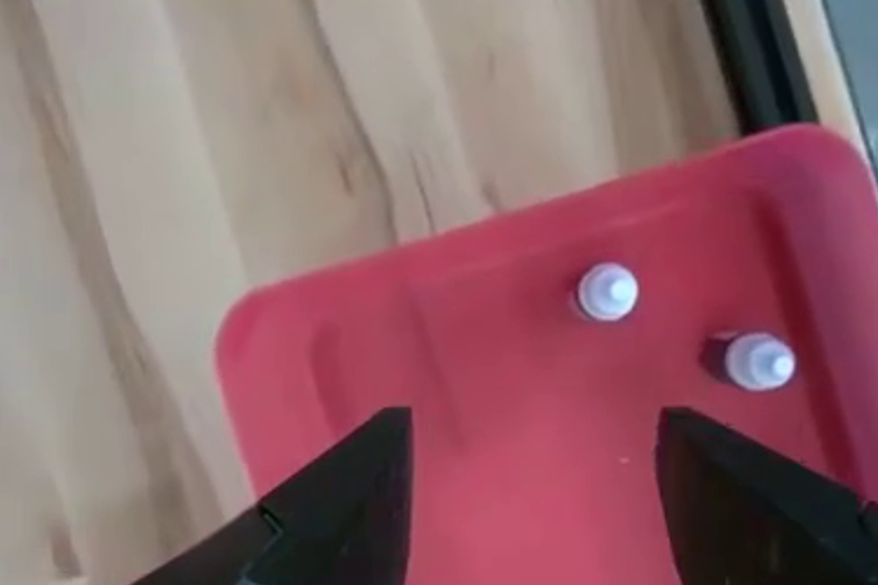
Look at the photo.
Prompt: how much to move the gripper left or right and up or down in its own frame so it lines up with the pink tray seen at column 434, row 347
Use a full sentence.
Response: The alignment correction needed for the pink tray seen at column 434, row 347 in the gripper's frame is 0.027 meters left and 0.050 meters down.

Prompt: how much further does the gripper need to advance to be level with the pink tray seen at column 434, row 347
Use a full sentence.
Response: Along where the gripper points, the separation between its tips and the pink tray seen at column 434, row 347 is 0.156 meters.

